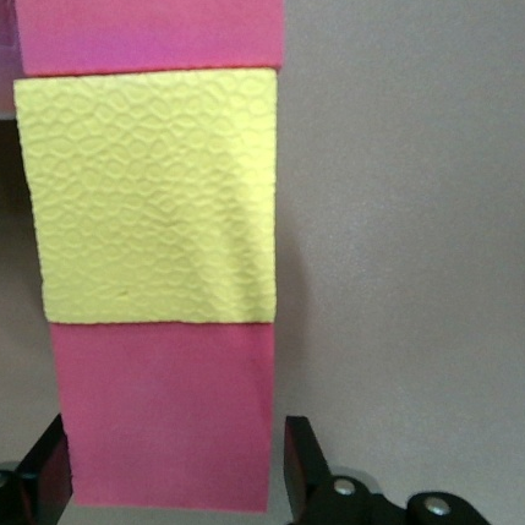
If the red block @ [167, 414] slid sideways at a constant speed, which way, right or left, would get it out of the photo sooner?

Left.

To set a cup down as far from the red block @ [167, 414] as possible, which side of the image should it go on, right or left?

Right.

